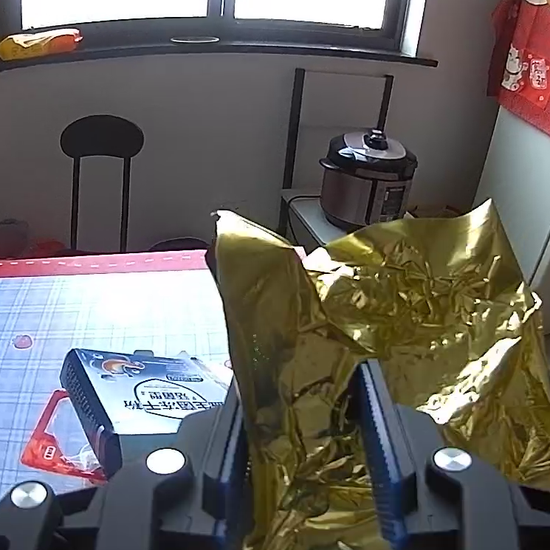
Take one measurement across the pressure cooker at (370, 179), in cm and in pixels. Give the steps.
Physical size ~ 26.1 cm
Endpoints: (323, 179), (411, 179)
Apparent size = 411 - 323 = 88 px
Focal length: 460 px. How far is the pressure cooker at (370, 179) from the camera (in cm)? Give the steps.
Distance from the camera = focal length * physical size / apparent size = 460 * 26.1 / 88 = 136.4 cm
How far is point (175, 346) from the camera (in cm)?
51.2
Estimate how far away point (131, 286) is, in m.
0.592
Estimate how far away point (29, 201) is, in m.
1.263
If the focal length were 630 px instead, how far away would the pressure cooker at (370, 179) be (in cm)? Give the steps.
Distance from the camera = focal length * physical size / apparent size = 630 * 26.1 / 88 = 186.9 cm
